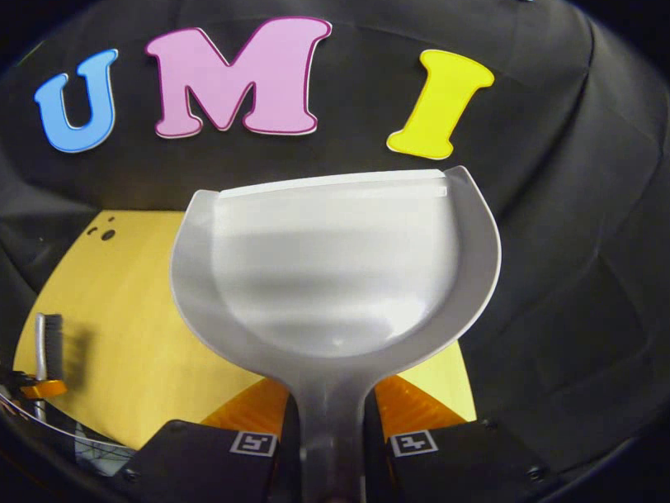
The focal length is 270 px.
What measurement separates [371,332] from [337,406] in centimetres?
5.7

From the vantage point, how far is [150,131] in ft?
1.294

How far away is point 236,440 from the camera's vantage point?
60mm

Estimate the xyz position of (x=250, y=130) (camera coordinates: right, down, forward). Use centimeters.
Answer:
(-15.6, -25.8, 42.7)

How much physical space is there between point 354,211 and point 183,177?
0.532 meters

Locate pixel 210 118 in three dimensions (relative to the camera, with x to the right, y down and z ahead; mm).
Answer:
(-229, -282, 394)

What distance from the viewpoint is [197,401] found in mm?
314

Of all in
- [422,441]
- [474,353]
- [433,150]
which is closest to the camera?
[422,441]

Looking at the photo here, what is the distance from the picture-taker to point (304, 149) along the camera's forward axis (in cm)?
47.2

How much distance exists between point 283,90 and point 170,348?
54.9cm

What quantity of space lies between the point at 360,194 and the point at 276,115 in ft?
1.169

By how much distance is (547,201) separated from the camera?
466mm

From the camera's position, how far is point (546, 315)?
542mm

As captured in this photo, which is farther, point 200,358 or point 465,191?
point 200,358

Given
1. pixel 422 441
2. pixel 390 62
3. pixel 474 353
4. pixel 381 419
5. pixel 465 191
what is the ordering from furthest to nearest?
pixel 474 353, pixel 390 62, pixel 465 191, pixel 381 419, pixel 422 441

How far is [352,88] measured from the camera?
36.4 cm

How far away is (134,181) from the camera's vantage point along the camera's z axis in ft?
1.658

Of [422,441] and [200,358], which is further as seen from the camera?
[200,358]

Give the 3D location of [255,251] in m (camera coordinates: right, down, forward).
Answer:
(-0.052, 0.000, 0.167)

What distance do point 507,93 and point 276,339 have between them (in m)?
0.567

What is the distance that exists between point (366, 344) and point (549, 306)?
2.347 feet

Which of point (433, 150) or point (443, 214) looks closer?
point (443, 214)

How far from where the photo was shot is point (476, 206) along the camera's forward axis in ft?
0.471
